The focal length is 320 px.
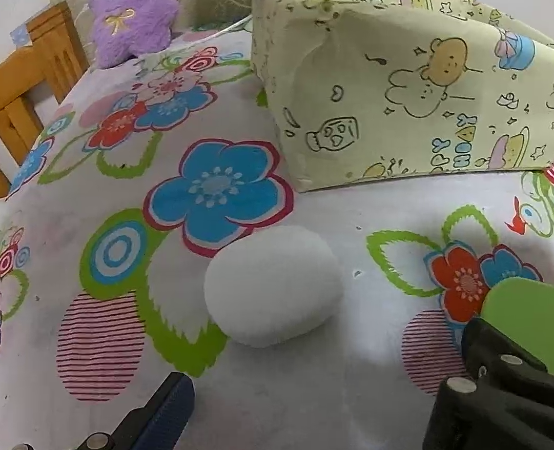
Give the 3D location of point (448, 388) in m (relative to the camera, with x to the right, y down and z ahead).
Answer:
(0.036, 0.034, 0.053)

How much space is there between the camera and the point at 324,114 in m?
0.126

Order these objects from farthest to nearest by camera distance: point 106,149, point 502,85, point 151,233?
point 106,149
point 151,233
point 502,85

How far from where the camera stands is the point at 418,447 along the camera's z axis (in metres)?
0.086

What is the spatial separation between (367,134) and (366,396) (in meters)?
0.113

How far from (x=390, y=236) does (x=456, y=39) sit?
0.326ft

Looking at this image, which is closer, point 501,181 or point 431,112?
point 431,112

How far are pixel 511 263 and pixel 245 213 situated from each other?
0.474ft

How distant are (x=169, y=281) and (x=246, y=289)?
4.8cm

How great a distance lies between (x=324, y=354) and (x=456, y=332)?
5.9 cm

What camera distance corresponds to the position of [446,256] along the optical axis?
0.452 feet

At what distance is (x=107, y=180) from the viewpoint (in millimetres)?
201

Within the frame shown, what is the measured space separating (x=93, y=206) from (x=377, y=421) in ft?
0.670

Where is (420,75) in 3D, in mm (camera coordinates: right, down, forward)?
(56, -66, 112)

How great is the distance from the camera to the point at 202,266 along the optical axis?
146mm

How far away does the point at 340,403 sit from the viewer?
102 mm

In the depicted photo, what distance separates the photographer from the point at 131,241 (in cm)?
16.2

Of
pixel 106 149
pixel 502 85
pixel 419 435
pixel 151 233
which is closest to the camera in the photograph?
pixel 419 435

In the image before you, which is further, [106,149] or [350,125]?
[106,149]

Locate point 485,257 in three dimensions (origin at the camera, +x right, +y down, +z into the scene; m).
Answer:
(0.106, 0.012, 0.135)

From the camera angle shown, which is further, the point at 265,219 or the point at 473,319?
the point at 265,219

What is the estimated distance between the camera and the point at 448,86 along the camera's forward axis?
0.381 feet

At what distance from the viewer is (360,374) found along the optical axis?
0.108m
